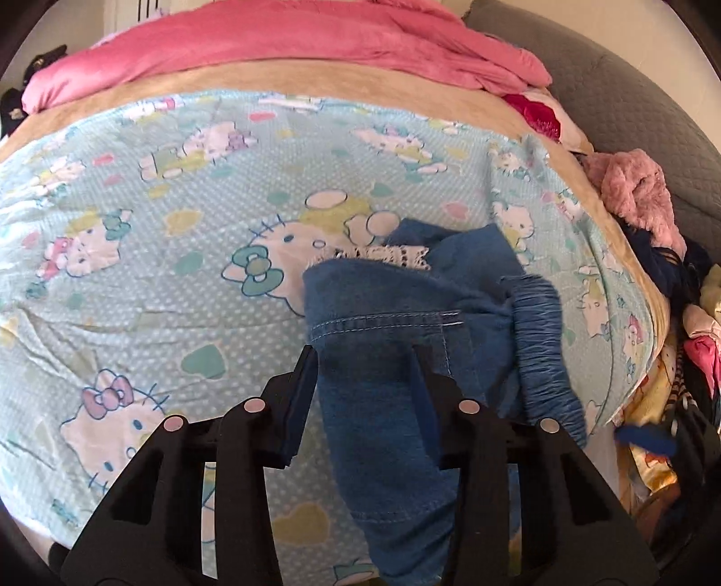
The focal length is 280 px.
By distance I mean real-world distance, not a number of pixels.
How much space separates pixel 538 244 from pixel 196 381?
36.4 cm

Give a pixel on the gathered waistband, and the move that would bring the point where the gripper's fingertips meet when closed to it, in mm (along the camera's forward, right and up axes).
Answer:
(540,342), offset (-7, 97, 6)

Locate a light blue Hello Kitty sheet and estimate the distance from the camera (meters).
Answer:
(180, 252), 0.173 meters

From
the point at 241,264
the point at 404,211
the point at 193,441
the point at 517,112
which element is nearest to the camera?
the point at 193,441

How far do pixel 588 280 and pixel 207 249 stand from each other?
0.431 m

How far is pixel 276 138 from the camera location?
0.262 meters

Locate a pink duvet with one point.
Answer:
(293,40)

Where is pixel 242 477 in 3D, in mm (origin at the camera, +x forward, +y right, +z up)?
(50, -28, -44)

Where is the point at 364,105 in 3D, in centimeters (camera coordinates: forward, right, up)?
(34.9, 0.7, 27.2)

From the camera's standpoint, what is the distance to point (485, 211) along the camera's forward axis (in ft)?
0.941

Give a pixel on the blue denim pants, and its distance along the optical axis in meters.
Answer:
(392,360), 0.123 meters

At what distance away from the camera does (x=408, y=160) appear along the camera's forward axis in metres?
0.301

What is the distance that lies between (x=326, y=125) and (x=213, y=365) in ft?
0.969

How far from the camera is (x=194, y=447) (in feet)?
0.200

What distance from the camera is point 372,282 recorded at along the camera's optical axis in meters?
0.145

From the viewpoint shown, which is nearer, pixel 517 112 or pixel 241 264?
pixel 241 264

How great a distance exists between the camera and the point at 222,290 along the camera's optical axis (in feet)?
0.549

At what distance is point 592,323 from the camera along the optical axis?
0.238 metres

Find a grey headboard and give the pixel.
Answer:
[631,90]

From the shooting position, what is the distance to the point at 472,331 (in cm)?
13.4

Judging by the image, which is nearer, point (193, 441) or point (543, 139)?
point (193, 441)

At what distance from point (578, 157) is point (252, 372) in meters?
1.146
